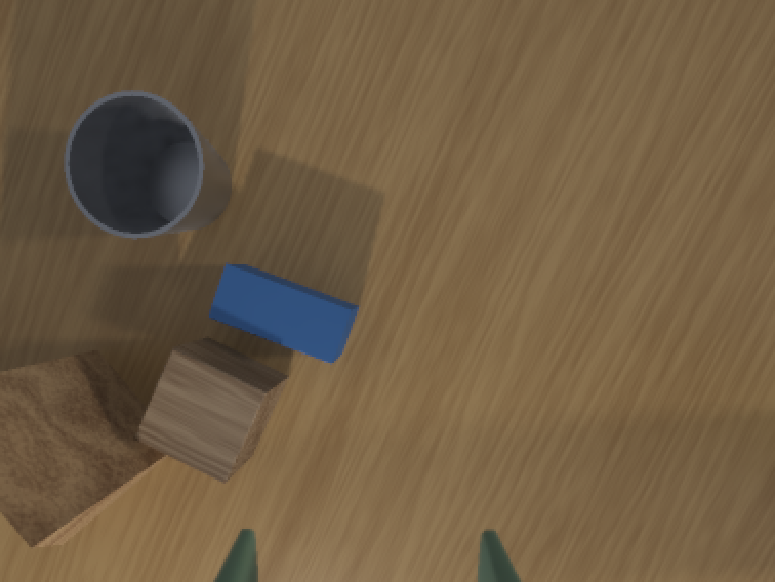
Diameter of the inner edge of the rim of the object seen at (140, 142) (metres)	0.057
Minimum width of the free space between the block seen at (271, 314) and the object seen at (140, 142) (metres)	0.023
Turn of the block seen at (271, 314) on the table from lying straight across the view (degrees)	20
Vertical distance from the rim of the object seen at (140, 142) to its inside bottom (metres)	0.060
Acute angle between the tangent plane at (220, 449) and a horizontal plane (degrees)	0
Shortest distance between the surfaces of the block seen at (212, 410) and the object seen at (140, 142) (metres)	0.050
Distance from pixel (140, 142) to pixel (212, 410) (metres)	0.135
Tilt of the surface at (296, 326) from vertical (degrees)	90
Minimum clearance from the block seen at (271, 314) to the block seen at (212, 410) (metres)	0.017
